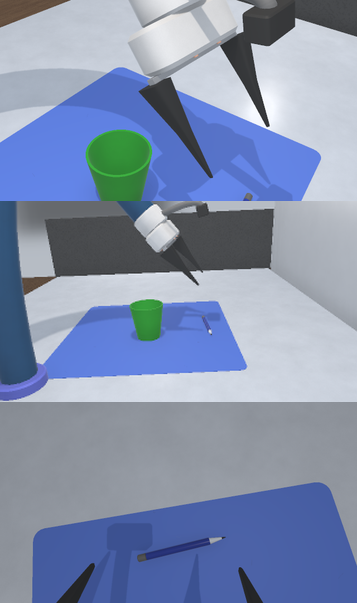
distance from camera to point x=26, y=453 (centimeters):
31.6
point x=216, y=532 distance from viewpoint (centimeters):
26.6
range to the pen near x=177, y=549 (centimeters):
25.6
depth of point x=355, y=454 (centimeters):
27.5
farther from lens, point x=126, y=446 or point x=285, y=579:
point x=126, y=446
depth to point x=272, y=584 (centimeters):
24.7
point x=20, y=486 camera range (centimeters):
30.4
